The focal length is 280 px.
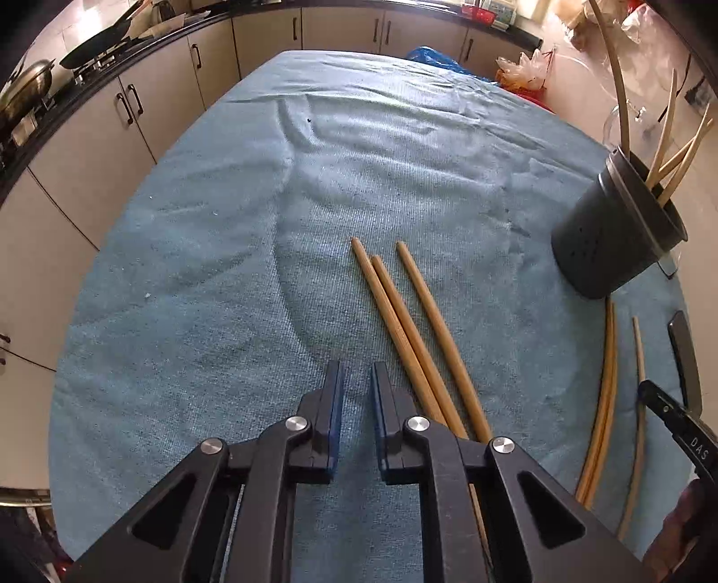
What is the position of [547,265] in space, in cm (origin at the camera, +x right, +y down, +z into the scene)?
(14.1, -2.5, 16.9)

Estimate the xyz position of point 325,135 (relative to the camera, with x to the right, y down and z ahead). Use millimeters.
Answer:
(-27, -137, 201)

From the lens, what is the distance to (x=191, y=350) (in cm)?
12.3

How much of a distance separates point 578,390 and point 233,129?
13.64 inches

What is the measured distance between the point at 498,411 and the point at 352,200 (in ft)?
0.51

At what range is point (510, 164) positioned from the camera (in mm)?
215

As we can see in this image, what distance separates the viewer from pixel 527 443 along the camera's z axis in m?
0.12

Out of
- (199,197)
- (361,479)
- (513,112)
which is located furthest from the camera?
(513,112)

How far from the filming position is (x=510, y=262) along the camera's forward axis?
16.5 cm

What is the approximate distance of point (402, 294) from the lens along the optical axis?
14.7 centimetres

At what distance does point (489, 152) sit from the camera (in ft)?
0.72

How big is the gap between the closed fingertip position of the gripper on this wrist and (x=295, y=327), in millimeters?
37

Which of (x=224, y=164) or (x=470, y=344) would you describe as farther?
(x=224, y=164)

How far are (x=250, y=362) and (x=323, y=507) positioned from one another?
3.12 inches

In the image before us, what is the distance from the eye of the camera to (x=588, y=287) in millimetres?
153

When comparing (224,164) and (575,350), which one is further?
(224,164)

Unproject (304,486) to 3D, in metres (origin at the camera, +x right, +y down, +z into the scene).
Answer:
(-0.024, 0.086, 0.104)

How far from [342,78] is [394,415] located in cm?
36.3

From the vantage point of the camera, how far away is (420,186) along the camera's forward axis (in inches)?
7.23

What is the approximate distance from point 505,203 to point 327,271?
152 mm

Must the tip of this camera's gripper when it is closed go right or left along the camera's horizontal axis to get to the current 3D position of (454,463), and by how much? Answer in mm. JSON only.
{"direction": "right", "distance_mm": 26}

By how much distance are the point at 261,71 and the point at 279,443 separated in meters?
0.42

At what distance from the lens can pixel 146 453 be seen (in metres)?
0.10

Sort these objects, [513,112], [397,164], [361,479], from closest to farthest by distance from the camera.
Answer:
[361,479] → [397,164] → [513,112]

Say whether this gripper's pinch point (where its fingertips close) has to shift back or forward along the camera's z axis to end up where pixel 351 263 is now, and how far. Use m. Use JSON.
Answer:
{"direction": "forward", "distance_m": 0.022}

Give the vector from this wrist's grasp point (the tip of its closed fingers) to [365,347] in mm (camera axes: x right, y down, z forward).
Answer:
(4, -11, 3)

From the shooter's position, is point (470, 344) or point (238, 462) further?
point (470, 344)
